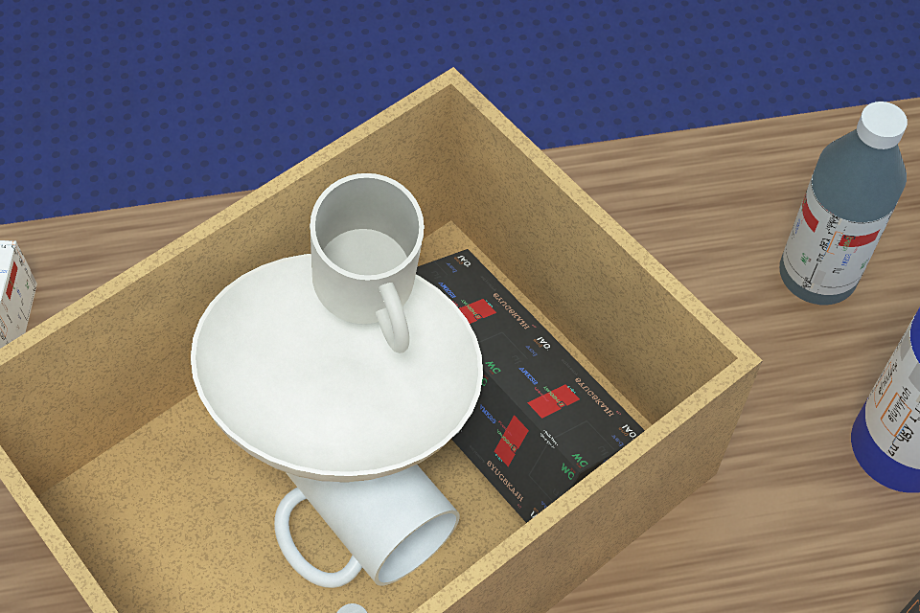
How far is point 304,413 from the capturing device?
89.8 centimetres

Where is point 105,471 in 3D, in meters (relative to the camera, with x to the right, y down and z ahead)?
(-0.253, 0.118, 0.976)

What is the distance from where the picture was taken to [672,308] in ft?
2.850

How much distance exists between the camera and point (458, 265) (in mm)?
980

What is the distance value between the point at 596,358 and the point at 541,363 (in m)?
0.087

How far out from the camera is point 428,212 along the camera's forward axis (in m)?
1.055

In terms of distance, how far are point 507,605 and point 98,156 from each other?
4.328 ft

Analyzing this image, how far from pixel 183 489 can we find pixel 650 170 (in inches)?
17.80

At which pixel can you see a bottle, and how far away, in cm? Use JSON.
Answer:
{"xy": [846, 208], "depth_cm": 94.7}

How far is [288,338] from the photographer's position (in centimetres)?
93.4

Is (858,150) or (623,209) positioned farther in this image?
(623,209)

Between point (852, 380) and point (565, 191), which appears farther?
point (852, 380)

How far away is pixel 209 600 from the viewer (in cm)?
92.8

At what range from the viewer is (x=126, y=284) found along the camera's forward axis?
0.860 m

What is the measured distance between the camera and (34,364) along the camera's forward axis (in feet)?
2.796

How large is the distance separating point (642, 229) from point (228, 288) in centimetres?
35.5

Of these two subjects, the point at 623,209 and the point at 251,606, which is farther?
the point at 623,209

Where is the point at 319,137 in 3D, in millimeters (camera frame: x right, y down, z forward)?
(-205, -246, 1991)
